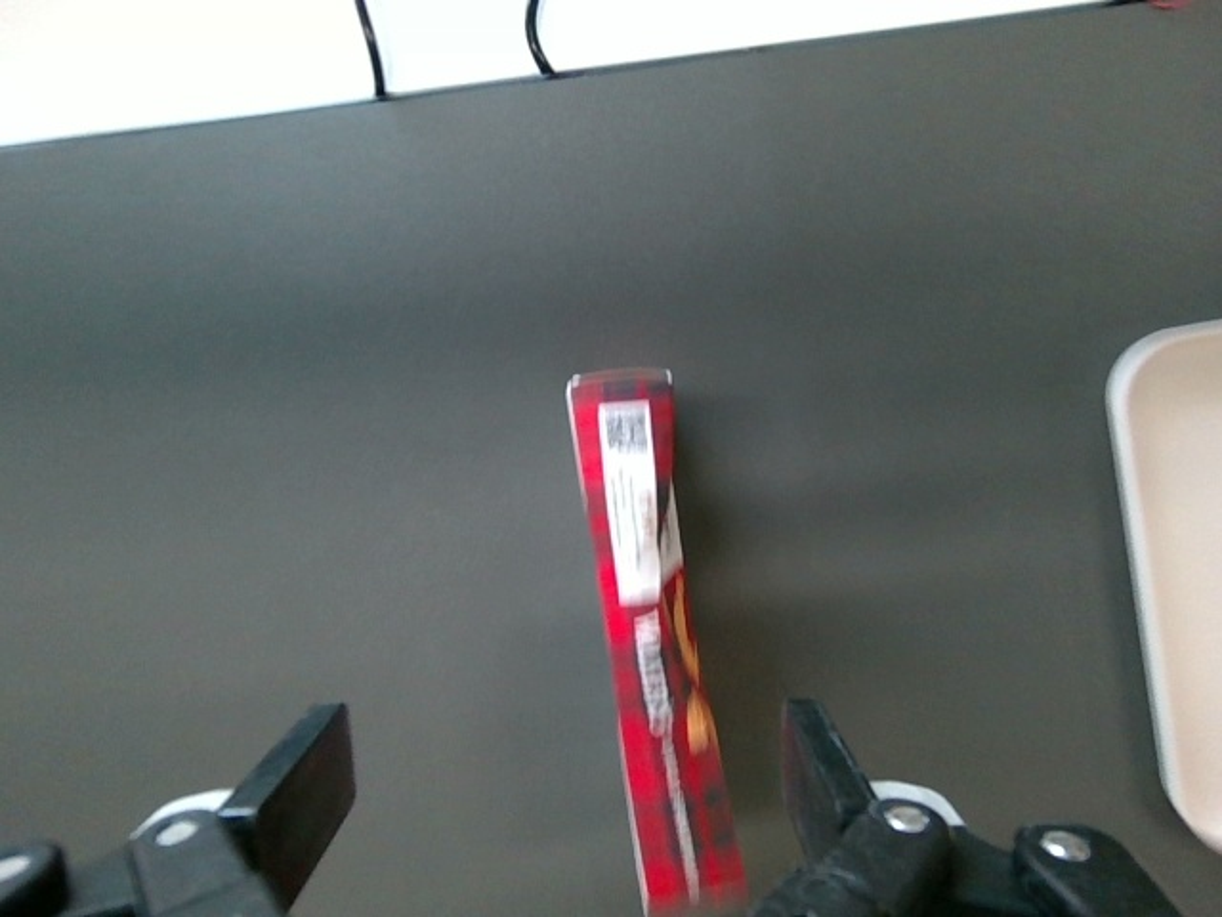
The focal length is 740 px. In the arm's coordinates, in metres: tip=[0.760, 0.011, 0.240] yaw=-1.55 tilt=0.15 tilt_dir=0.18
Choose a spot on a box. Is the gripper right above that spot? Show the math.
Box: pixel (650, 633)
Spot straight below the gripper: (591, 599)
Offset right in the picture ≈ 0.022 m
Offset up in the picture ≈ -0.012 m
Picture right, in the arm's axes = (cos(yaw), sin(yaw)) = (cos(-1.55), sin(-1.55)) = (0.021, -1.000)
Picture up, in the arm's axes = (-sin(yaw), cos(yaw)) = (1.000, 0.021)
Move = offset right × picture right + offset up × picture up = 0.022 × (0.021, -1.000) + (-0.012) × (1.000, 0.021) = (-0.012, -0.022) m
Goal = tip + move = (0.760, 0.011) + (-0.012, -0.022) = (0.748, -0.011) m
Distance to move = √((-0.012)² + (-0.022)²) = 0.025 m
Lined up (within 0.02 m)? 0.025 ≥ 0.02, so no
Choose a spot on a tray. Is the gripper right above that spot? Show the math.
Tray: pixel (1169, 574)
Spot straight below the gripper: (591, 599)
Offset right in the picture ≈ 0.293 m
Offset up in the picture ≈ -0.009 m (measured in the arm's xy plane; from this camera angle, the point appears above the landing spot)
Picture right, in the arm's axes = (cos(yaw), sin(yaw)) = (cos(-1.55), sin(-1.55)) = (0.021, -1.000)
Picture up, in the arm's axes = (-sin(yaw), cos(yaw)) = (1.000, 0.021)
Move = offset right × picture right + offset up × picture up = 0.293 × (0.021, -1.000) + (-0.009) × (1.000, 0.021) = (-0.003, -0.293) m
Goal = tip + move = (0.760, 0.011) + (-0.003, -0.293) = (0.757, -0.282) m
Distance to move = √((-0.003)² + (-0.293)²) = 0.293 m
Lined up (within 0.02 m)? 0.293 ≥ 0.02, so no
